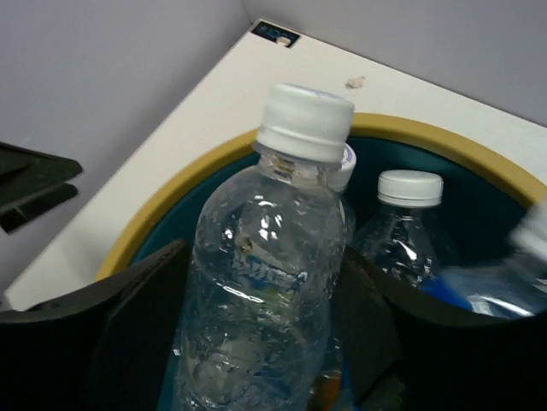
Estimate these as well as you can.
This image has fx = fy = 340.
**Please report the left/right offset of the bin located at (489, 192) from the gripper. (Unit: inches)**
My estimate is 4.5 in right.

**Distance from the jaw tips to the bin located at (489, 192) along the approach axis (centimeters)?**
3.2 cm ahead.

